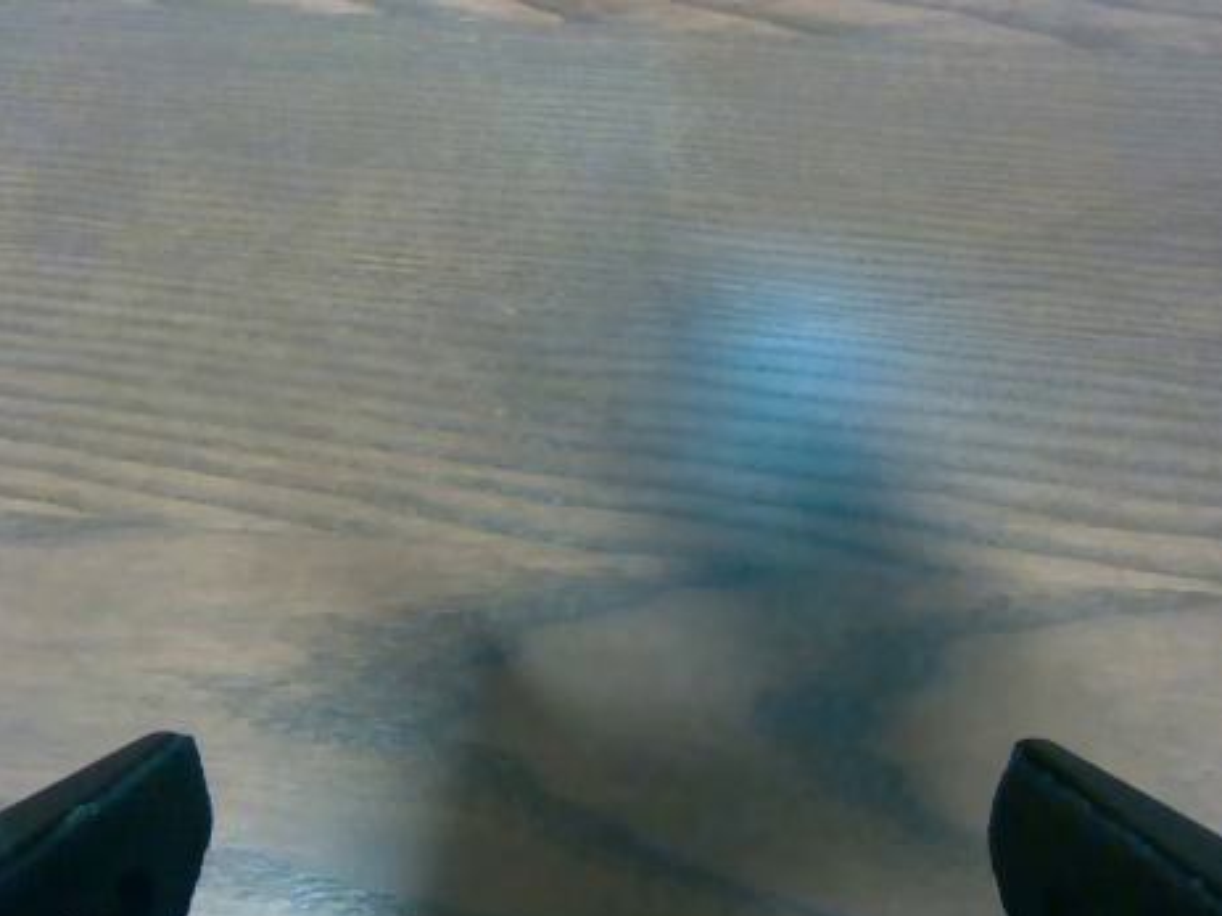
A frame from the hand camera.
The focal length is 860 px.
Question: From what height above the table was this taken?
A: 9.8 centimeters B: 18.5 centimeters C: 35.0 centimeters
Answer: B

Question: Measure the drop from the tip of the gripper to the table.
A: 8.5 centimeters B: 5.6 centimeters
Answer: A

